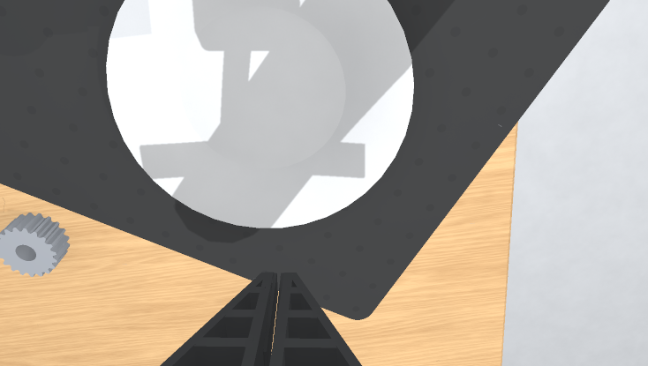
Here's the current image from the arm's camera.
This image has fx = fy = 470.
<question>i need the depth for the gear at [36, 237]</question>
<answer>33 cm</answer>
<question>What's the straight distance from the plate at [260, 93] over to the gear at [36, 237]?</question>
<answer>20 cm</answer>
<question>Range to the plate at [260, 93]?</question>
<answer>30 cm</answer>
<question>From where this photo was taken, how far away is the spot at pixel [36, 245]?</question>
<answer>33 cm</answer>
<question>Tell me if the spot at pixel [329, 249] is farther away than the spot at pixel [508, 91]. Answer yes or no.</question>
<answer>yes</answer>
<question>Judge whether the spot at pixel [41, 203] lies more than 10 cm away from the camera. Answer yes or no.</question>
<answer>yes</answer>
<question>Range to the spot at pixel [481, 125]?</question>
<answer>32 cm</answer>
